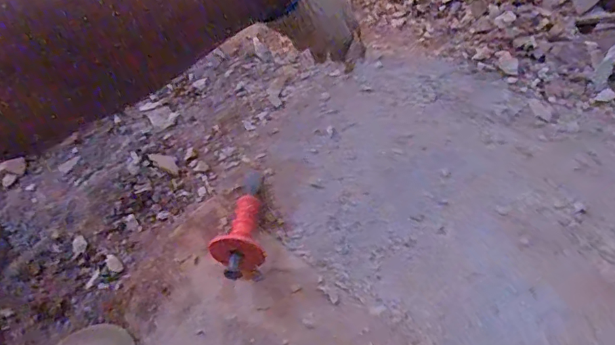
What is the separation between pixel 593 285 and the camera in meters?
0.659

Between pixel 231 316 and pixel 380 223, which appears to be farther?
pixel 380 223

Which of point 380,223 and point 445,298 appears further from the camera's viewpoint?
point 380,223

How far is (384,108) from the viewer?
786mm

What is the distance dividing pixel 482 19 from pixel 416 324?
59.7cm

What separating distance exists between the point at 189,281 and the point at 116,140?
282mm

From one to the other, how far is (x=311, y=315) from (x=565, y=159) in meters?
0.493

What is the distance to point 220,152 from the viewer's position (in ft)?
2.508

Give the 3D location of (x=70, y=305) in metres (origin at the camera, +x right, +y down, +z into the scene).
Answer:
(-0.333, 0.187, 0.630)

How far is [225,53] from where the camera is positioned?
0.832m

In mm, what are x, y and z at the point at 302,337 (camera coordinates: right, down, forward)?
(-7, 230, 623)

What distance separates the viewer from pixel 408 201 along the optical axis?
0.711 meters

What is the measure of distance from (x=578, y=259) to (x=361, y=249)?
0.325 m

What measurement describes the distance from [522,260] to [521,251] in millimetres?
13

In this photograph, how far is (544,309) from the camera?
25.29 inches

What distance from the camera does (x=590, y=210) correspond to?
0.717m

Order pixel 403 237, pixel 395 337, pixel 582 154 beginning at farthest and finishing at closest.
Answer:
pixel 582 154, pixel 403 237, pixel 395 337

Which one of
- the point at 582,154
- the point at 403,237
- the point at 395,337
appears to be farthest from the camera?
the point at 582,154

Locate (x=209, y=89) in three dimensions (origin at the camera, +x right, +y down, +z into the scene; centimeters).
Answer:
(-17.8, -15.1, 81.8)

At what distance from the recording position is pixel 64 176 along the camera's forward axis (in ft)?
2.402

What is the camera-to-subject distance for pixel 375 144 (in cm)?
75.9

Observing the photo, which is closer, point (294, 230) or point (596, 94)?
point (294, 230)

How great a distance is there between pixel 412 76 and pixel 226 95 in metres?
0.343
